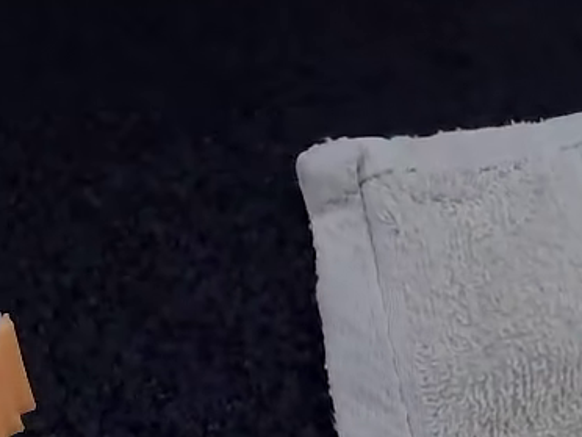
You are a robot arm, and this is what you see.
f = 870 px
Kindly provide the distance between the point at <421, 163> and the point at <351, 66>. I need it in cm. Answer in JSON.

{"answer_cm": 3.1}

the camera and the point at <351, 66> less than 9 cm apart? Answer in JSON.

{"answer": false}

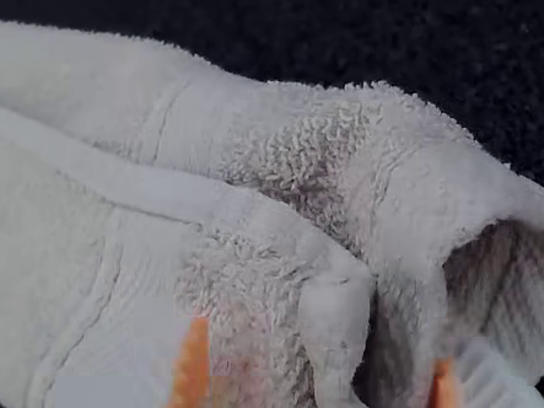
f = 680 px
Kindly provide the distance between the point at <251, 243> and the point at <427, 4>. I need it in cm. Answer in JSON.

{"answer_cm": 6.9}

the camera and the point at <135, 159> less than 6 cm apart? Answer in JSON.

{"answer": false}

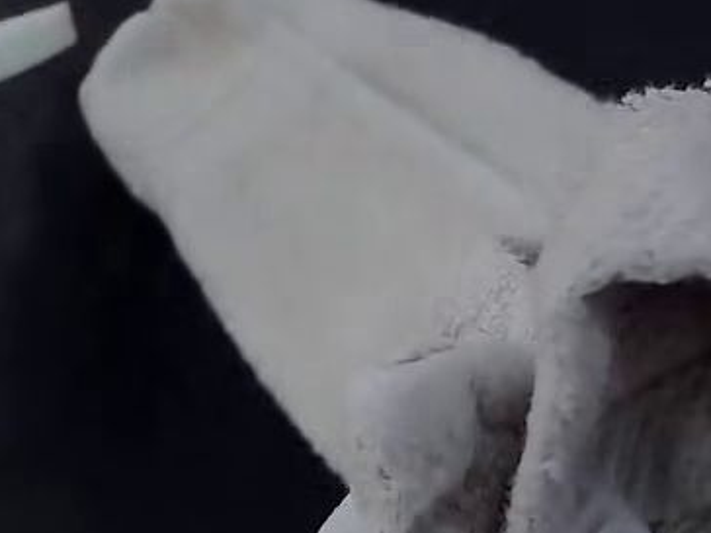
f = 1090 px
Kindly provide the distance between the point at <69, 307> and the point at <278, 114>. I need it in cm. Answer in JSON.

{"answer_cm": 10.7}

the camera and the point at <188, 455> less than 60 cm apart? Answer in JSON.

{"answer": true}

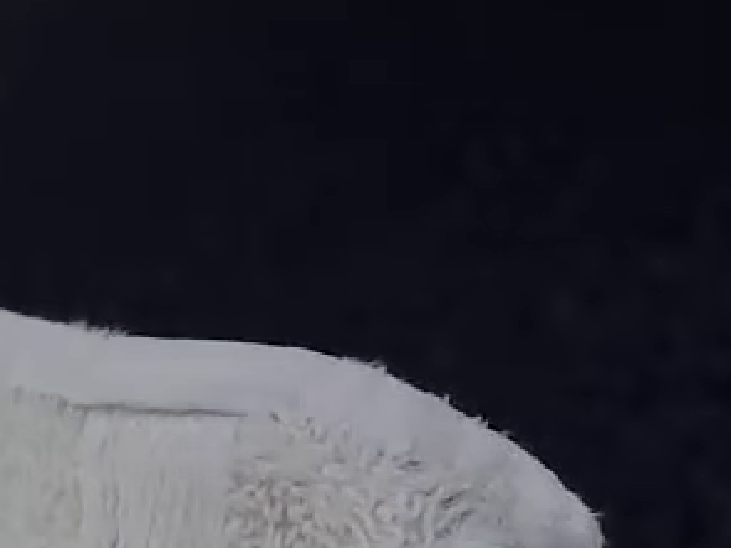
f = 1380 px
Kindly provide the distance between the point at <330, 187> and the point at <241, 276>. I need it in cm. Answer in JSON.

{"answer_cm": 2.9}

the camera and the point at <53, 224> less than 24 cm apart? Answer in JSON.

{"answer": false}

